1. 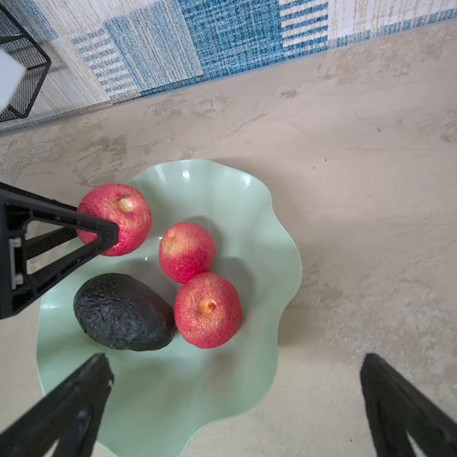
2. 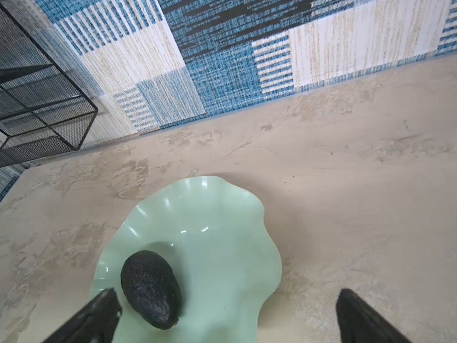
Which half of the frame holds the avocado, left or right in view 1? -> left
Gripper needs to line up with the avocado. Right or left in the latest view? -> left
